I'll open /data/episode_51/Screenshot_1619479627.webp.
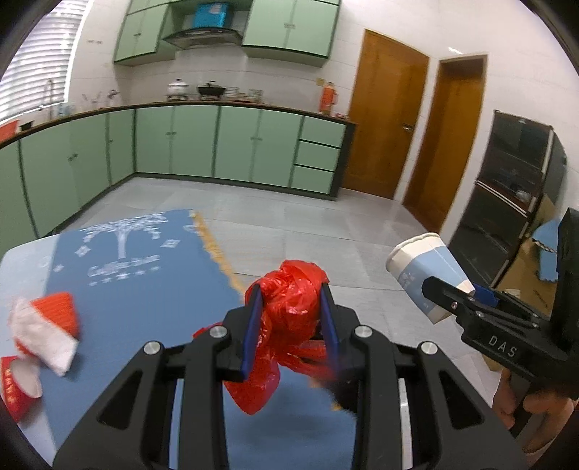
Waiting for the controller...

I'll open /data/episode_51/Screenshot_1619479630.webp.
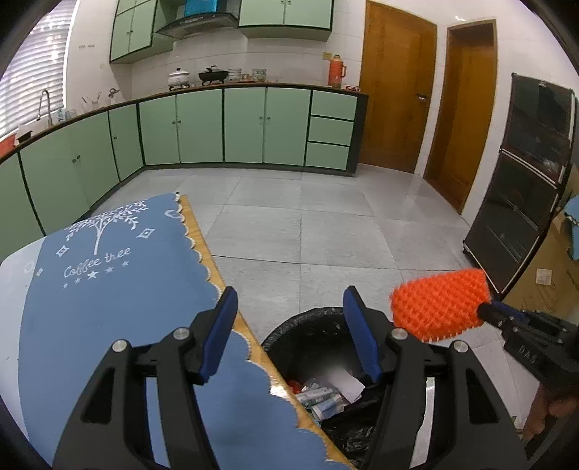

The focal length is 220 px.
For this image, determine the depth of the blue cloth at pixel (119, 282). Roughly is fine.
0.2 metres, roughly.
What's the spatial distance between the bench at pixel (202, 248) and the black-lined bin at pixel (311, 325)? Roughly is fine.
I'd say 0.3 metres.
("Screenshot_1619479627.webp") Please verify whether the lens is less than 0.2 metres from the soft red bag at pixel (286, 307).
Yes
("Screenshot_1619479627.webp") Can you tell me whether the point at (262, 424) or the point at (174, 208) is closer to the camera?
The point at (262, 424) is nearer.
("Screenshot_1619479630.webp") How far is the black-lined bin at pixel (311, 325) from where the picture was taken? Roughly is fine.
Looks like 0.4 metres.
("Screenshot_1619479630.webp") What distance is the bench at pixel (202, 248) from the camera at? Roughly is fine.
It's about 0.3 metres away.
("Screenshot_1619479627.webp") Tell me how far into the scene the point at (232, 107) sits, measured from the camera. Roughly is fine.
I'd say 1.6 metres.
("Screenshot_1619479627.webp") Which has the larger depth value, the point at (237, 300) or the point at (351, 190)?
That would be the point at (351, 190).
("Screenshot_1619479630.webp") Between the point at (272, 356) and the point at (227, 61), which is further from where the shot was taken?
It's the point at (227, 61).
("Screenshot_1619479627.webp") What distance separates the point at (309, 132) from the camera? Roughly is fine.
Roughly 1.8 metres from the viewpoint.
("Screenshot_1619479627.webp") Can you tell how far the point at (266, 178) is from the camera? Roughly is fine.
Looks like 2.0 metres.
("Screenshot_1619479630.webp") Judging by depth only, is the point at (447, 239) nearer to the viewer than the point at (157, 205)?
No
